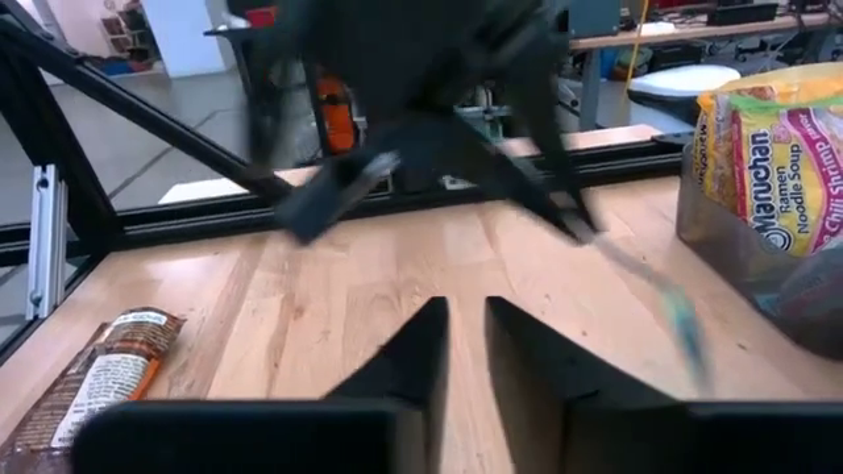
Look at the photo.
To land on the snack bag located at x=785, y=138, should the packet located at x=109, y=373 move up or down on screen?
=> Up
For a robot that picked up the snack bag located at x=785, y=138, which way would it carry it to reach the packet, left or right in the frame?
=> Left
